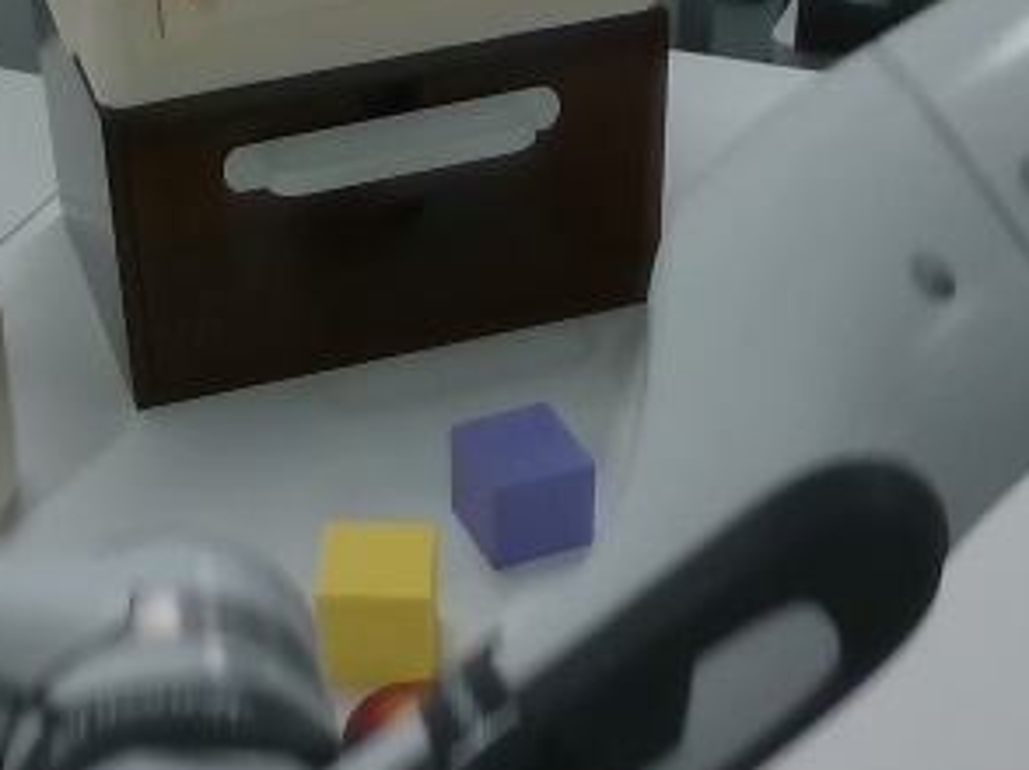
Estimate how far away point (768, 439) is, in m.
0.489
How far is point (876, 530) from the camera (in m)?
0.484
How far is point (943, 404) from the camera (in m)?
0.496
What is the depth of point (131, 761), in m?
0.529
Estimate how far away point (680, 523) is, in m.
0.489
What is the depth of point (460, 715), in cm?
49.2
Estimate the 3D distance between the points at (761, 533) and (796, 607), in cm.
2.0
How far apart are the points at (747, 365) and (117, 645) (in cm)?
18.3
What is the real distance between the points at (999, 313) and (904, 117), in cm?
5.2
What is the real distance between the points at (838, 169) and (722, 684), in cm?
12.6
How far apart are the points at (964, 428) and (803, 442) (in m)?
0.043
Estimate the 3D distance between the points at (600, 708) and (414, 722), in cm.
4.4
